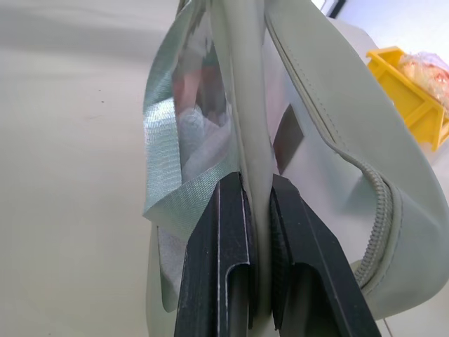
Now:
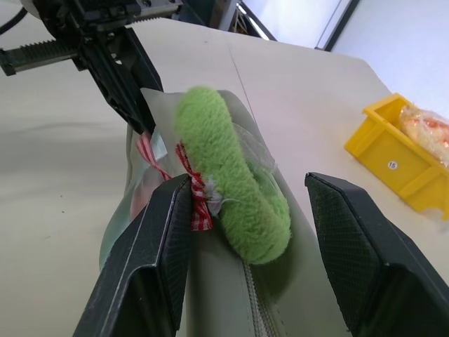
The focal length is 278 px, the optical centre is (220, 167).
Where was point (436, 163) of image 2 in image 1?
[429, 98]
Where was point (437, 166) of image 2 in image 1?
[430, 100]
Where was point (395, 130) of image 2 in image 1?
[394, 70]
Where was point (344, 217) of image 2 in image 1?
on the gripper
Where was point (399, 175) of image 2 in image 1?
hidden
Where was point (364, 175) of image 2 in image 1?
hidden
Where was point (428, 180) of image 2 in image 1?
[421, 116]
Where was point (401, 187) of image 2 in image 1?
hidden
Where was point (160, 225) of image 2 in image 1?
on the gripper
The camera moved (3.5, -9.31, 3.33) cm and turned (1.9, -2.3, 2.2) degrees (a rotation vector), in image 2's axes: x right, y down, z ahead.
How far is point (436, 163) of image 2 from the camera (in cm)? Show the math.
Match in image 1: (429, 98)
Lens distortion: small
With the camera's turn undone = (429, 98) rotated by (-1.9, 2.3, -2.2) degrees = (442, 97)
Parallax in y = 97 - 163 = -66 px
Pixels from centre = 97 - 167 = -70 px
Depth = (focal length * move down - pixels from centre * move ahead) / parallax = (278 * (-9.31) - (-70) * 3.33) / (-66) = (-2588.18 - (-233.1)) / (-66) = -2355.08 / (-66) = 35.7 cm
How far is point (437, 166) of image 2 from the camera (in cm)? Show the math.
Match in image 1: (430, 100)
Lens distortion: small
With the camera's turn undone = (430, 100) rotated by (-1.9, 2.3, -2.2) degrees = (444, 99)
Parallax in y = 99 - 166 = -67 px
Pixels from centre = 99 - 167 = -68 px
Depth = (focal length * move down - pixels from centre * move ahead) / parallax = (278 * (-9.31) - (-68) * 3.33) / (-67) = (-2588.18 - (-226.44)) / (-67) = -2361.74 / (-67) = 35.2 cm
